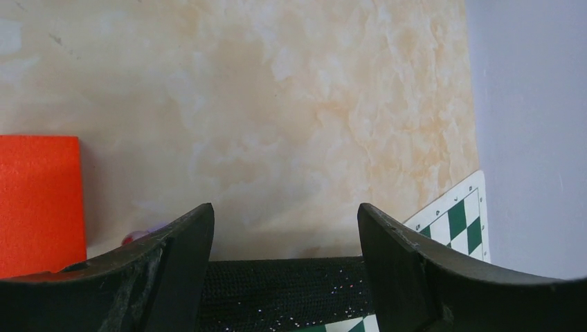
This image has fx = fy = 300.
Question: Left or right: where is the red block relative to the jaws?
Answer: Left.

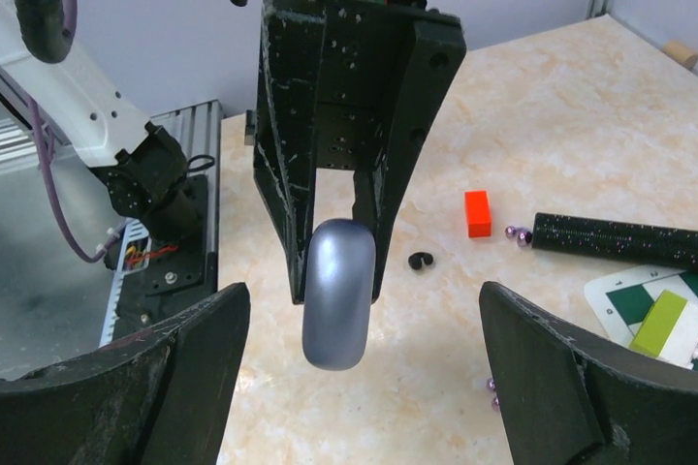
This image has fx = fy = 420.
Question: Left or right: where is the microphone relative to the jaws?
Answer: Right.

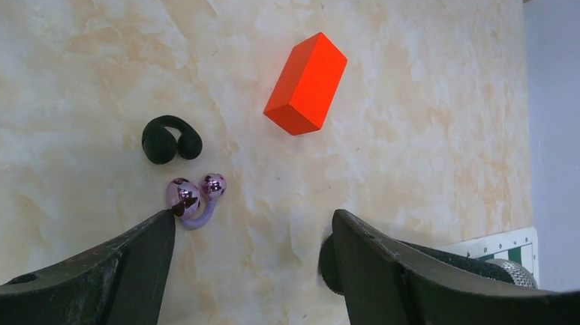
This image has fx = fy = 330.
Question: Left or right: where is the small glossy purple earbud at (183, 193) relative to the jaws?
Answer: Left.

